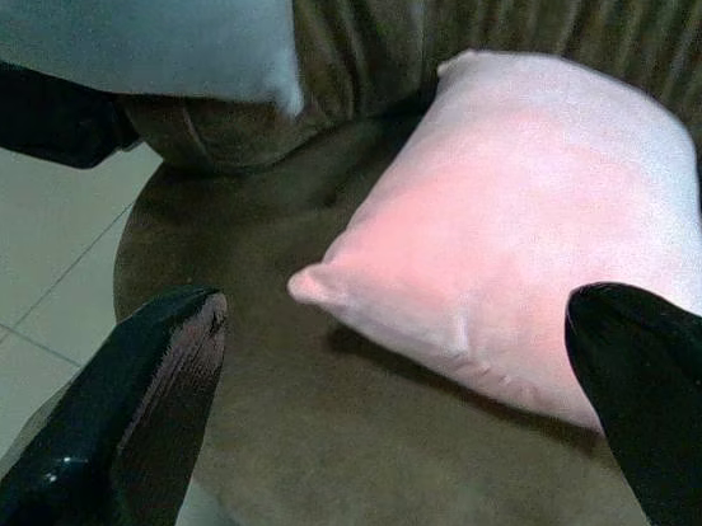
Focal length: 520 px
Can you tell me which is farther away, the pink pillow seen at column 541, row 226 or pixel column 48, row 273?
pixel column 48, row 273
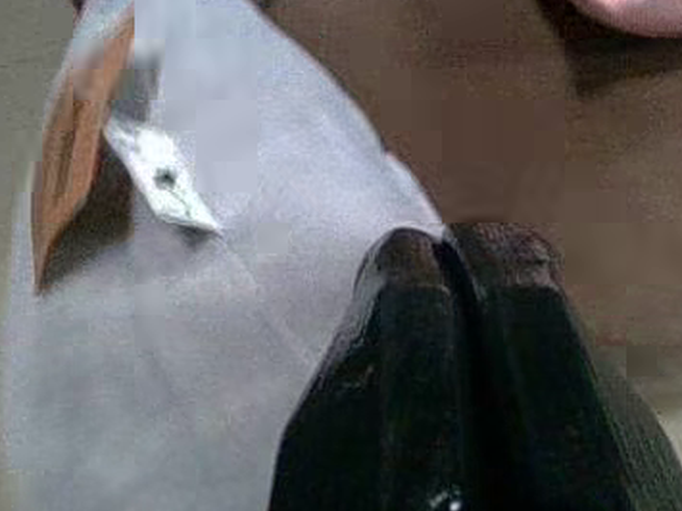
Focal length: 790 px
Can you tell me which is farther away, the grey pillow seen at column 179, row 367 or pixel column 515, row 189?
pixel column 515, row 189
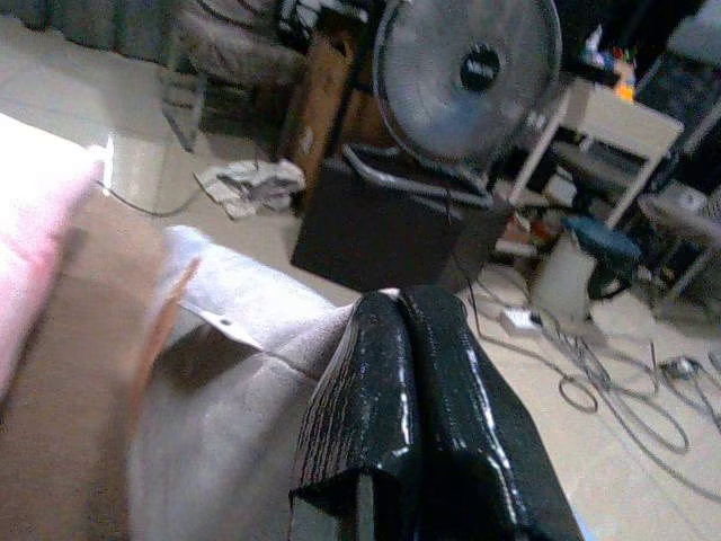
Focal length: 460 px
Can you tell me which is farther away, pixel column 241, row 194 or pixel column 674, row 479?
pixel column 241, row 194
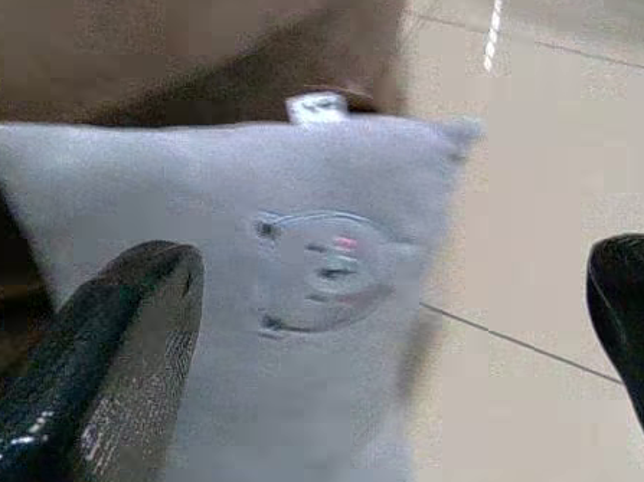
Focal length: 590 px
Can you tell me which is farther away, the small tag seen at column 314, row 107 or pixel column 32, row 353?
the small tag seen at column 314, row 107
